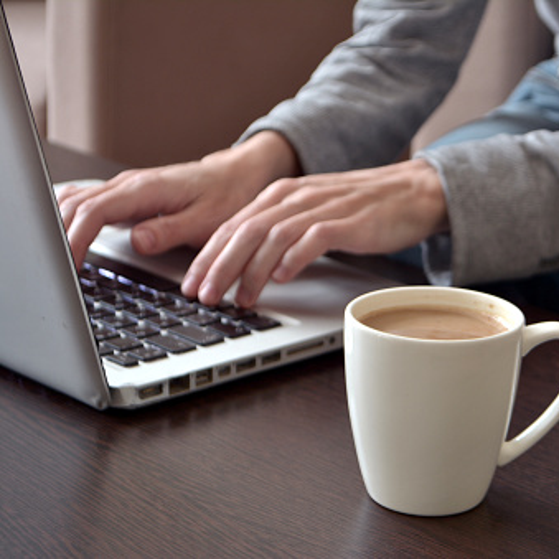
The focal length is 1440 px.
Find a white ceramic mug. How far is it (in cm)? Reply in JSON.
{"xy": [442, 399], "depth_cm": 66.0}
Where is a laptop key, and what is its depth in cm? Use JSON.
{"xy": [197, 335], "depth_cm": 80.8}
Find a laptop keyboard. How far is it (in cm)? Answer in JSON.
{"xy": [154, 315], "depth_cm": 83.3}
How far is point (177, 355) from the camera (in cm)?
78.2
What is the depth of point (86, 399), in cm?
74.6
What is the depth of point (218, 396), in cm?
78.4
